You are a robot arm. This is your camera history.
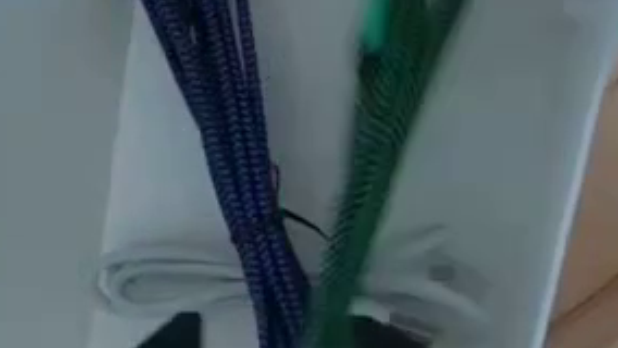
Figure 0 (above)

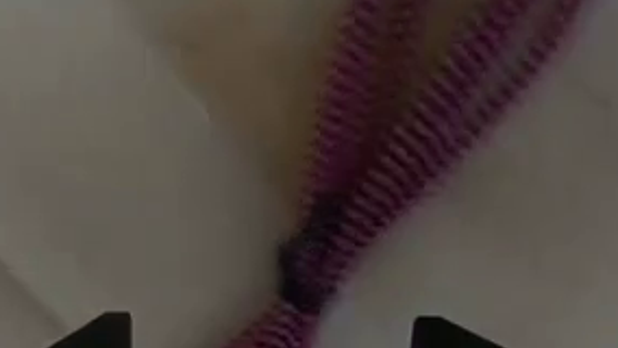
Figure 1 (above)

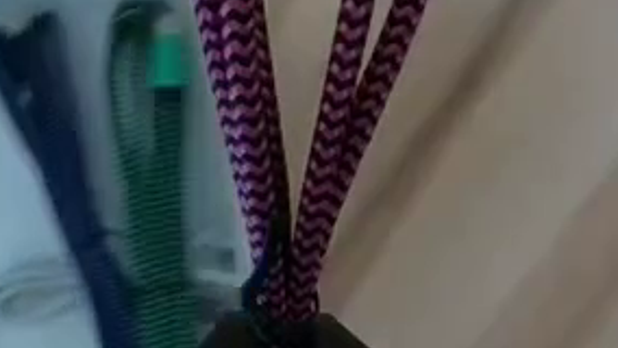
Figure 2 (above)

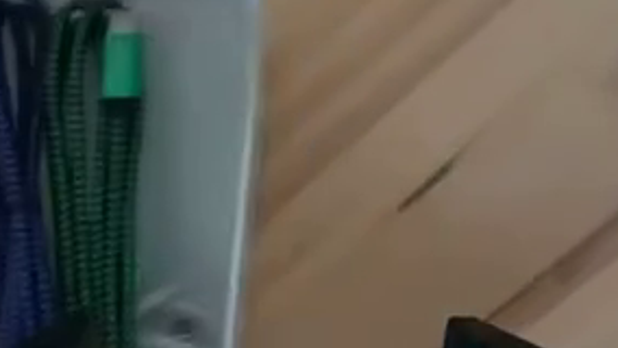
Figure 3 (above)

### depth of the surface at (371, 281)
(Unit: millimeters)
198 mm

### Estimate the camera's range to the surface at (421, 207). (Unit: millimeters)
198 mm

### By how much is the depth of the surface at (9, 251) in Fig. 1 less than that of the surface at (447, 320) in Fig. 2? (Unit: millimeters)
119 mm

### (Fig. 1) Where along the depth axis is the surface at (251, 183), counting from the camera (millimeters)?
128 mm

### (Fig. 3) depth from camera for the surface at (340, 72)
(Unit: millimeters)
201 mm

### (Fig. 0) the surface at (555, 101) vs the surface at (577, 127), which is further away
the surface at (555, 101)

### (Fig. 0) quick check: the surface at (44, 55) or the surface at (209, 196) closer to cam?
the surface at (44, 55)

